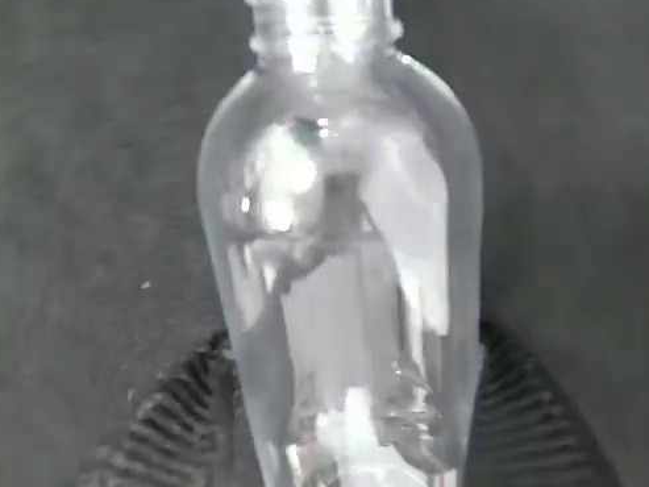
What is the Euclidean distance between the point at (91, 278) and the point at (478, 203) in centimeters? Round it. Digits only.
8

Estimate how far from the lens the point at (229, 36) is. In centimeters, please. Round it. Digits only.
10

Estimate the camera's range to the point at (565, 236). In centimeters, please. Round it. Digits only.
11

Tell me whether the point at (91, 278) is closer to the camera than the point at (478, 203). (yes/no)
no

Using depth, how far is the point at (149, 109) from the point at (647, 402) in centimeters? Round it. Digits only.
12

